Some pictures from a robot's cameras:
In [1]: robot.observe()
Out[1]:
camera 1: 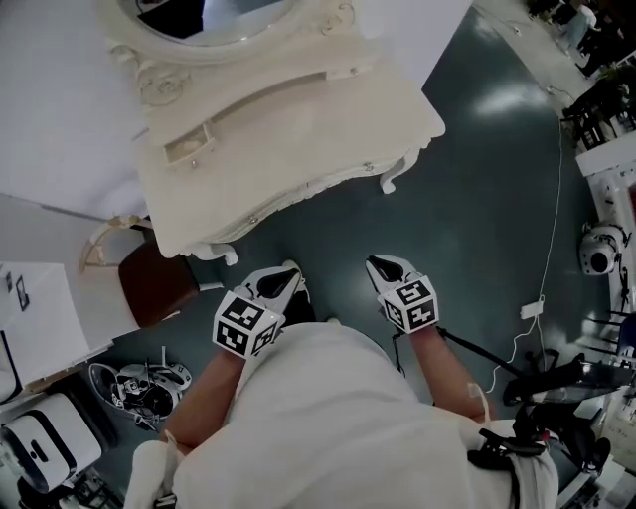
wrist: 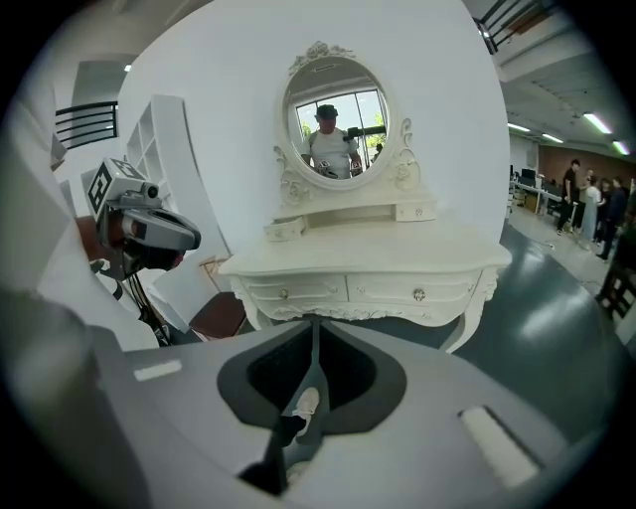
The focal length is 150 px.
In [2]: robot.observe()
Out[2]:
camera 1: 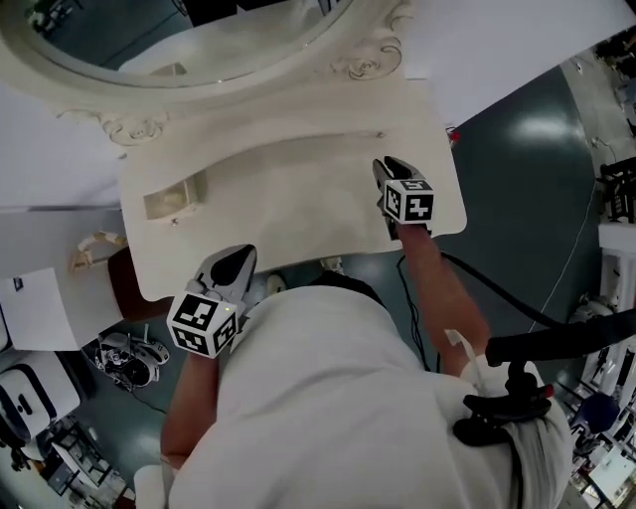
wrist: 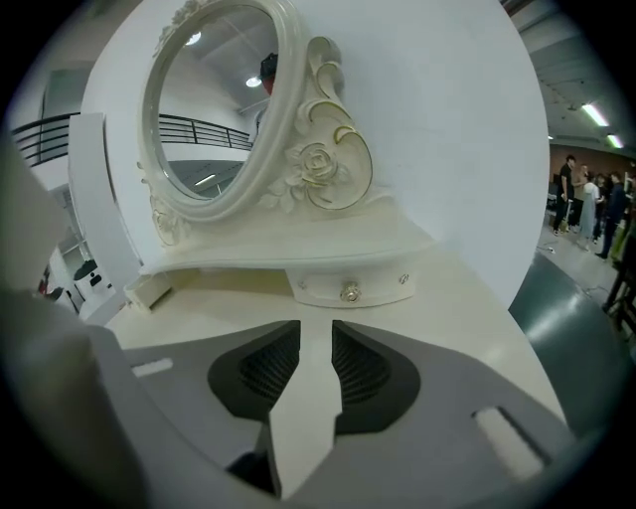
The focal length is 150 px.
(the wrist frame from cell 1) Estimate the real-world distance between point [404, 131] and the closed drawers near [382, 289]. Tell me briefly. Roughly 63.9cm in a straight line.
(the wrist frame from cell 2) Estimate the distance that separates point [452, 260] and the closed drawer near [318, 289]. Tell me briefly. 26.3cm
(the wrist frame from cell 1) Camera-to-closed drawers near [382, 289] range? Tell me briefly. Looks like 38.6cm.
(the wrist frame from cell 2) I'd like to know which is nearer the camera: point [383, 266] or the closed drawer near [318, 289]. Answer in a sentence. That would be point [383, 266].
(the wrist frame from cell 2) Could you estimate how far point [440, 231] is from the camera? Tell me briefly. Roughly 27.9cm from the viewpoint.
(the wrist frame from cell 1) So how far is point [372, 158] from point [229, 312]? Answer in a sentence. That's roughly 117.8cm.
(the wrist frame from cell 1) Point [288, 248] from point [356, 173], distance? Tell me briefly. ~47.5cm
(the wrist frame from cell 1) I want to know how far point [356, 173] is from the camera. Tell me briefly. Estimated at 65.0cm.
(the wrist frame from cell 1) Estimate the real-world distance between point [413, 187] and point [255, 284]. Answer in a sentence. It's about 77.8cm.
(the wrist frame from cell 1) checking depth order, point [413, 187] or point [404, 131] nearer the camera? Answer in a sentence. The closer one is point [404, 131].
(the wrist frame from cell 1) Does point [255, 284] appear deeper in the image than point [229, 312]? no
